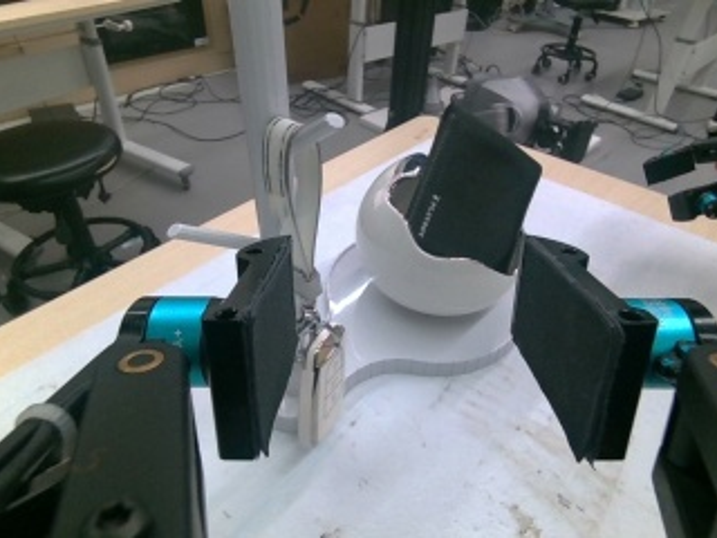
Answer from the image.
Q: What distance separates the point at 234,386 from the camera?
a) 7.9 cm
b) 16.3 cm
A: a
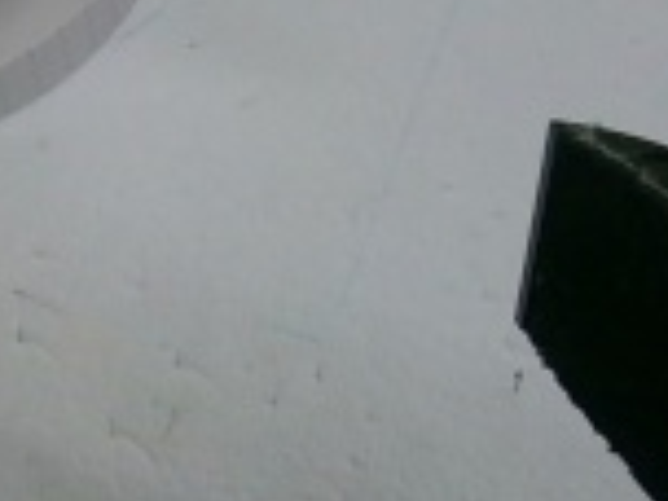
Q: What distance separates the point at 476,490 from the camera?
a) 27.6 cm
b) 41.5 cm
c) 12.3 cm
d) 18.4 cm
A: d
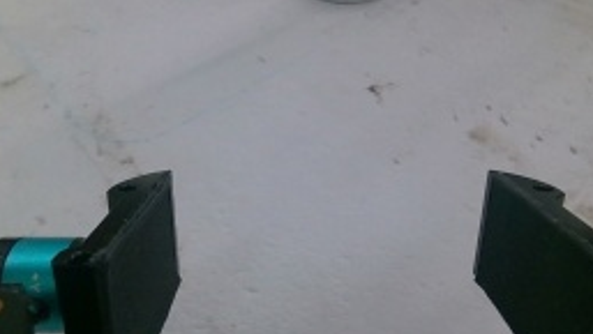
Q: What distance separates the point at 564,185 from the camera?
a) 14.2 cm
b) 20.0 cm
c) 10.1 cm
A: b
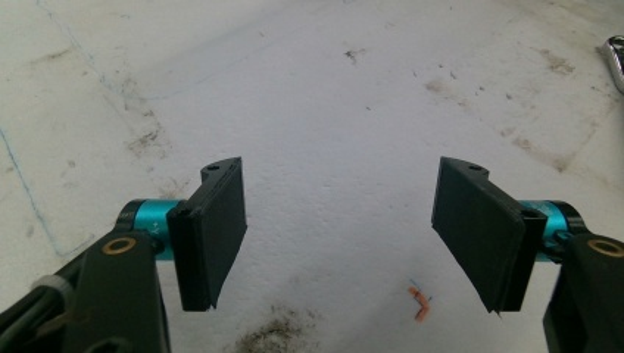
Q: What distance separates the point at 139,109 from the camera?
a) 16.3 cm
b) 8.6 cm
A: a
